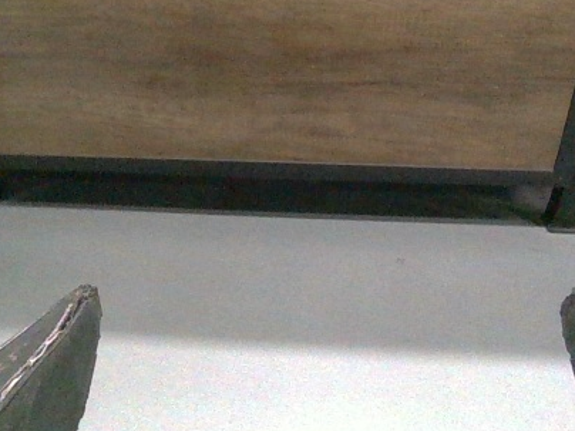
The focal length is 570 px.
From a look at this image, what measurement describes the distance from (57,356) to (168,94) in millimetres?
862

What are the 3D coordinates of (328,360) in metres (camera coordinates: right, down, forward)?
(0.054, 0.192, 0.766)

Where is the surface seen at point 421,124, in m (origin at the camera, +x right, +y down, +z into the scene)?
(0.215, -0.146, 0.902)

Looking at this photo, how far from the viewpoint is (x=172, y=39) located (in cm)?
84.9

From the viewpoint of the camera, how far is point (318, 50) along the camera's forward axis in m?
0.844

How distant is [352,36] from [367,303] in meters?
0.399

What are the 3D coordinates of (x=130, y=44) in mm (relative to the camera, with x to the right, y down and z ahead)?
(-244, -265, 859)

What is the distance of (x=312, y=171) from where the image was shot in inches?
38.06

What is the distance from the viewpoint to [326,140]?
931 mm

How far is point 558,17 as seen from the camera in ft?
2.608

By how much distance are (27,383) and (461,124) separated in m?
0.893

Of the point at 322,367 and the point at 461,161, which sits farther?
the point at 461,161

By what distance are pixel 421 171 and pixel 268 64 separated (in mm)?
314

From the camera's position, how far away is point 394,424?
687mm

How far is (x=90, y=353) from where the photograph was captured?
0.318 ft

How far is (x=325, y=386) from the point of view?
0.734m

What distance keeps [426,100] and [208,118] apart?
350mm

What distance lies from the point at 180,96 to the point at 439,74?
40.8 cm

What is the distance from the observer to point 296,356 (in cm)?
77.3

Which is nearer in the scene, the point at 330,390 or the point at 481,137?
the point at 330,390
